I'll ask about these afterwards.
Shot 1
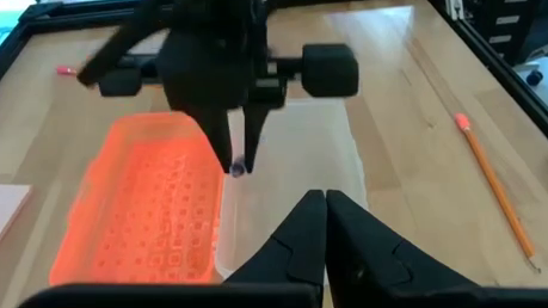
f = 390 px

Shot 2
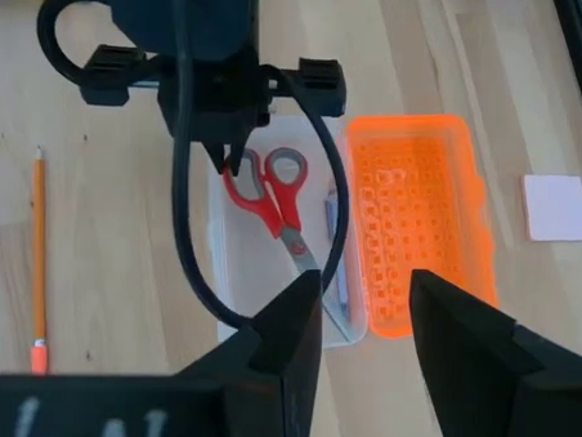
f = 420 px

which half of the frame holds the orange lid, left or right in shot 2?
right
